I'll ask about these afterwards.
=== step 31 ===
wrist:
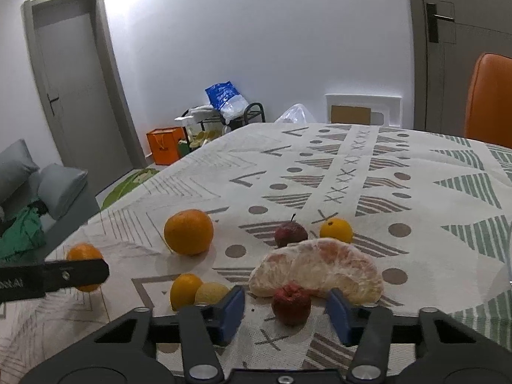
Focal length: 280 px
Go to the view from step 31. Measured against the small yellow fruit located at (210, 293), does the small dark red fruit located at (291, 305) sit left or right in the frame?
right

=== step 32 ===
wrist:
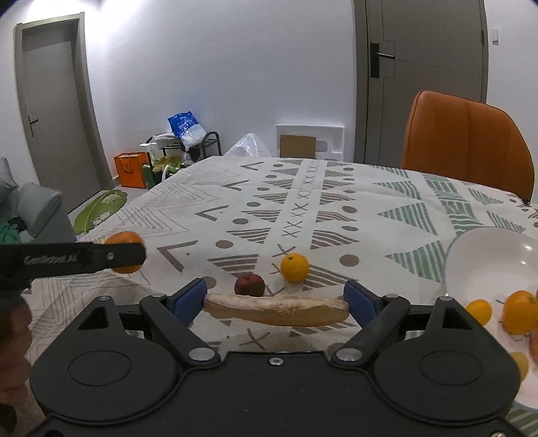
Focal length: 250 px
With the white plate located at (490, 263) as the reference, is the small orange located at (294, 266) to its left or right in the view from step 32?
left

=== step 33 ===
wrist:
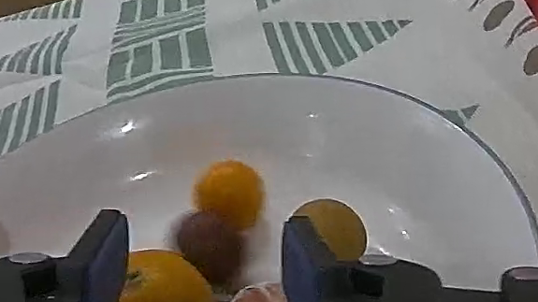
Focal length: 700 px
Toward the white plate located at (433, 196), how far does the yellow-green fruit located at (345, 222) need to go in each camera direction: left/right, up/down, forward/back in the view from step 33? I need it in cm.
right by 2.7 centimetres, then up by 0.8 centimetres, then back by 0.3 centimetres

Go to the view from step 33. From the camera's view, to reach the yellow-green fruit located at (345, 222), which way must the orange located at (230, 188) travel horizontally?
right

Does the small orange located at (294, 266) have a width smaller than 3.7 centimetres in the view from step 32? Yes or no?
yes

